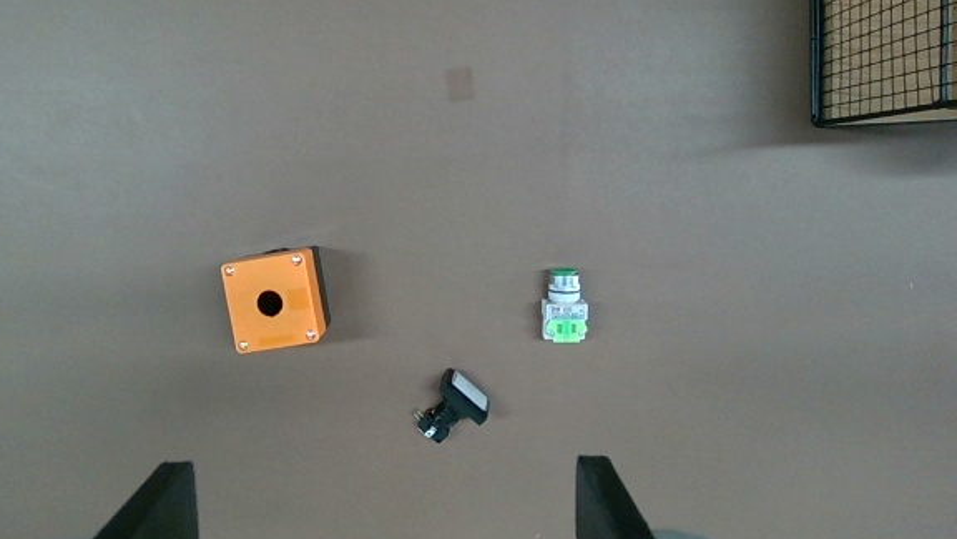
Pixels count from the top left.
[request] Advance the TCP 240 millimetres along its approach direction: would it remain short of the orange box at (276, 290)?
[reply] yes
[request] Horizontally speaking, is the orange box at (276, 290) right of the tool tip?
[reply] no
